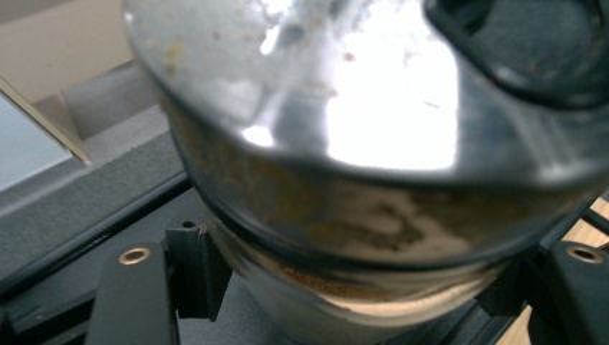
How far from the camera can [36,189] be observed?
131.1 centimetres

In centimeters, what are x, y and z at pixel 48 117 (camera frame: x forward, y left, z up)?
(130.3, 108.2, 23.5)

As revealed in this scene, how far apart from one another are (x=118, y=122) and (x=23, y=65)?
397 mm

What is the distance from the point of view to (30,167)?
135.9 centimetres

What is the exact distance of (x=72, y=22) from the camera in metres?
1.210

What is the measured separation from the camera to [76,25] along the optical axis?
4.012 ft

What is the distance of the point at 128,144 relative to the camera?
55.98 inches

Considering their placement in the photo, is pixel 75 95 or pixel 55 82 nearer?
pixel 55 82

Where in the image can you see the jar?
(345,151)

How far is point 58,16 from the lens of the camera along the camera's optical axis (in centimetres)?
117.0

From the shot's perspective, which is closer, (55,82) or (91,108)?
(55,82)

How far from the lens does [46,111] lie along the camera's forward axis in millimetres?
1320

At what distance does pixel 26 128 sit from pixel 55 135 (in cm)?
9.3

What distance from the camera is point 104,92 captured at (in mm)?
1643

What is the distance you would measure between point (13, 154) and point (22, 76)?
32.5cm

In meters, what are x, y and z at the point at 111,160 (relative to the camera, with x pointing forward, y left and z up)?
(1.373, 0.857, 0.056)

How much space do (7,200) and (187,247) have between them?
5.606ft
